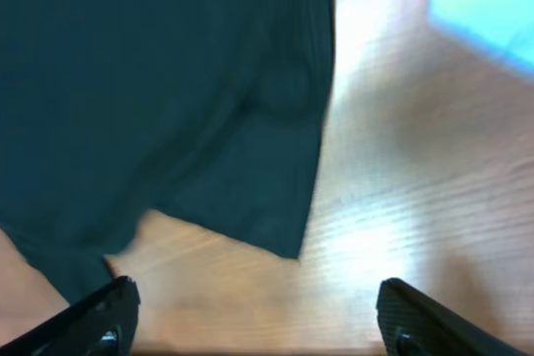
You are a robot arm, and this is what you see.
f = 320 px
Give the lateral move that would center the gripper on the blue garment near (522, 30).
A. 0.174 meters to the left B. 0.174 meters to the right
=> B
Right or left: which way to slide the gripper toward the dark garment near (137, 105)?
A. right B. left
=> B
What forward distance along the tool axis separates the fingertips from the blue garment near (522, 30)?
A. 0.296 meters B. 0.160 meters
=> B
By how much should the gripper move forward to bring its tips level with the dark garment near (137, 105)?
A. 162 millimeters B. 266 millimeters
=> B
